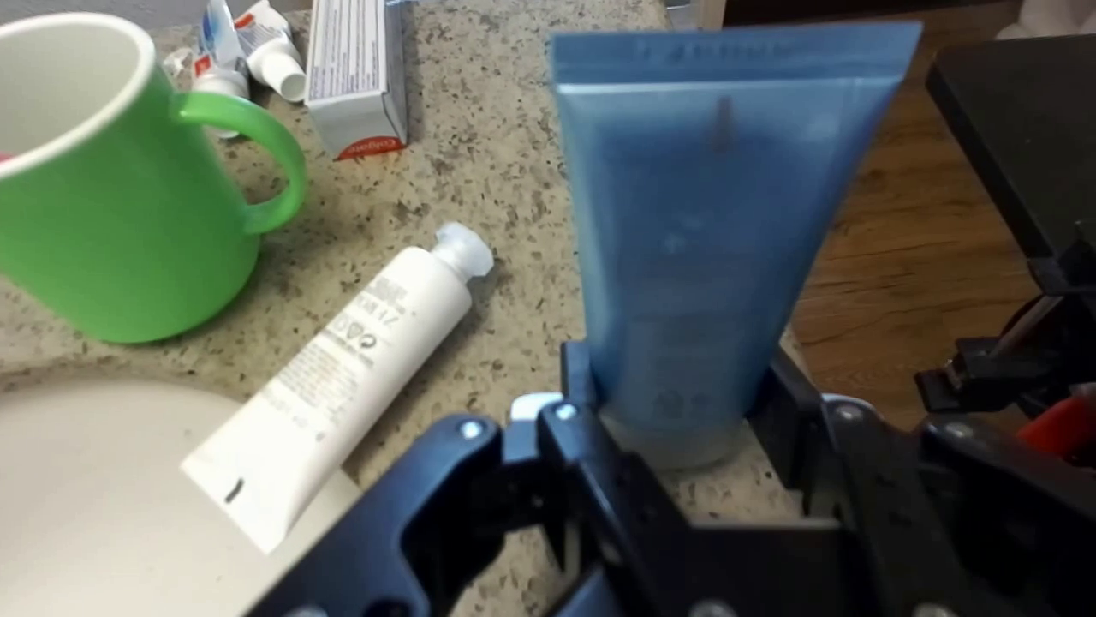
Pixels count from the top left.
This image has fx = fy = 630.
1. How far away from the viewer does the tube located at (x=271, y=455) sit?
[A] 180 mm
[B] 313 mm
[A] 180 mm
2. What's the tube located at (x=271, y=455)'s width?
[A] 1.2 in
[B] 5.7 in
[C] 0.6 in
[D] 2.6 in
[A] 1.2 in
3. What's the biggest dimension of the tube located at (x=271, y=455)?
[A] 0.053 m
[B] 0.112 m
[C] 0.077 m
[B] 0.112 m
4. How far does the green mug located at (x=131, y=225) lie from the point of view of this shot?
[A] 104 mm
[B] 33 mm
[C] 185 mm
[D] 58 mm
[C] 185 mm
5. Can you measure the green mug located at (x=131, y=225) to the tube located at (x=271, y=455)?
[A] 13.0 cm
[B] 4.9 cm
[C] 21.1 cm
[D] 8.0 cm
[D] 8.0 cm
